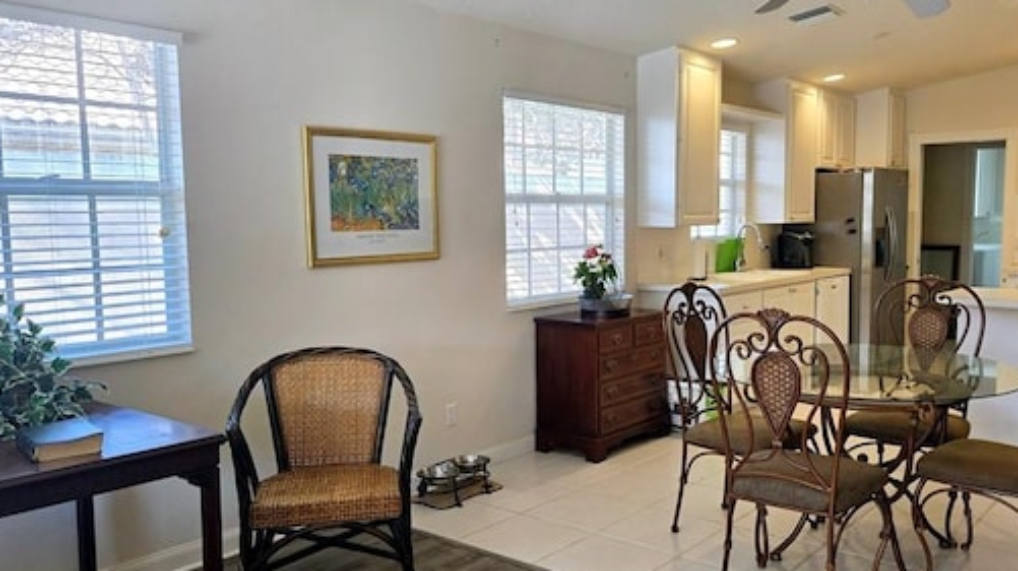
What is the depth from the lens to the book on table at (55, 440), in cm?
213.1
